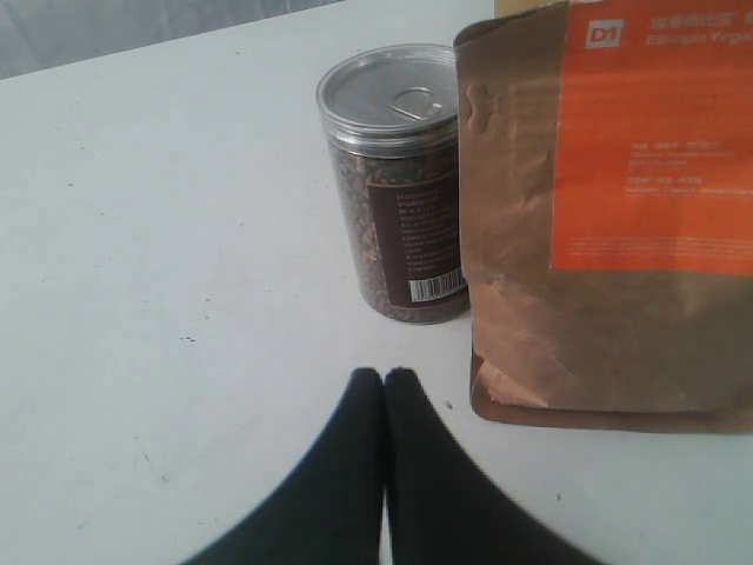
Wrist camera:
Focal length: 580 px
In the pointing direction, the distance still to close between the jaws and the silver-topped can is 13.4 cm.
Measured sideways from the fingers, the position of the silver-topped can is 0.7 cm right.
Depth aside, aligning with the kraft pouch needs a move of 7.7 cm right and 1.1 cm up.
